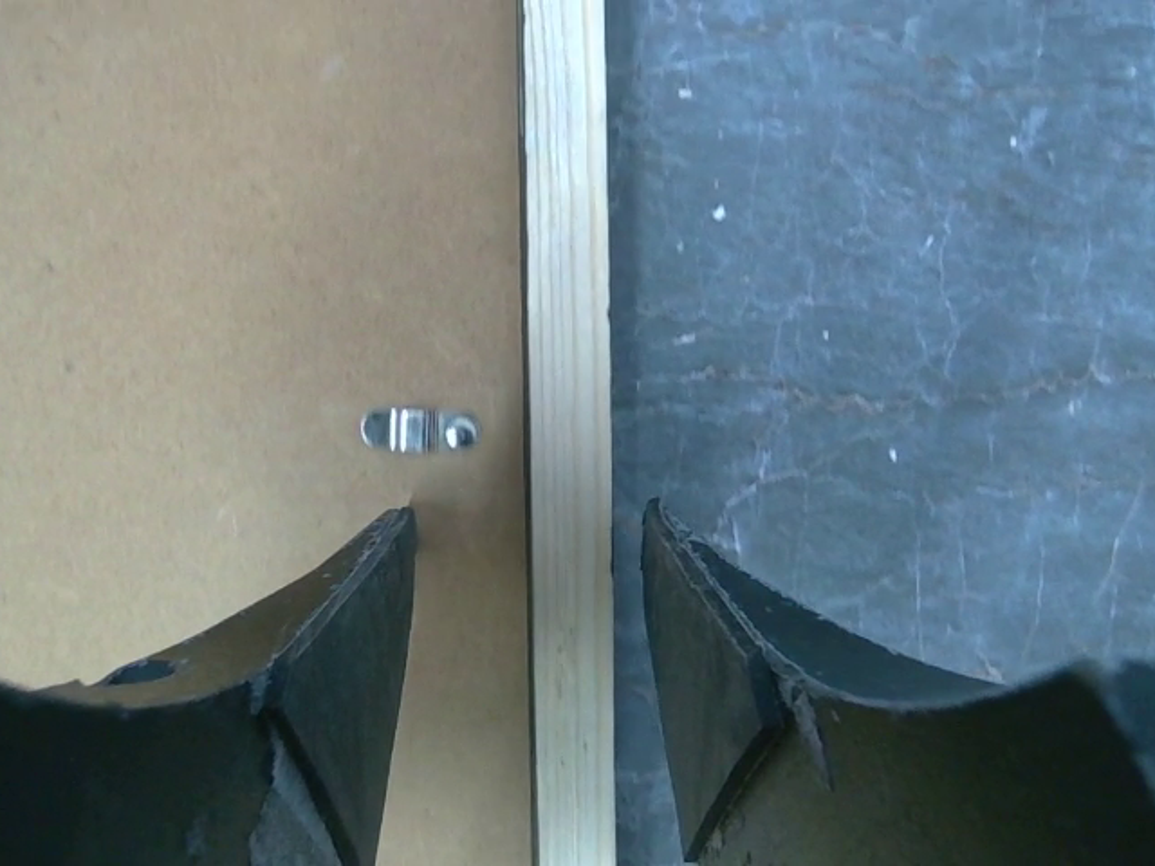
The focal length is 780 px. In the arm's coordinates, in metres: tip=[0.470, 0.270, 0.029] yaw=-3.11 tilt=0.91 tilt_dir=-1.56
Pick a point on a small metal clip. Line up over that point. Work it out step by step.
Small metal clip: pixel (403, 428)
Going straight down, the gripper lands at: (527, 519)
Offset right in the image: about -0.025 m
Offset up in the image: about 0.019 m
Image right, in the arm's axes = (cos(yaw), sin(yaw)) = (cos(-3.11), sin(-3.11)) = (-1.000, -0.032)
Image up, in the arm's axes = (-sin(yaw), cos(yaw)) = (0.032, -1.000)
Move = offset right * image right + offset up * image up = -0.025 * (-1.000, -0.032) + 0.019 * (0.032, -1.000) = (0.026, -0.018) m
Goal = tip + move = (0.470, 0.270) + (0.026, -0.018) = (0.496, 0.252) m
Distance to move = sqrt(0.026^2 + (-0.018)^2) = 0.032 m
Lined up before the move (within 0.02 m)? 0.032 >= 0.02, so no
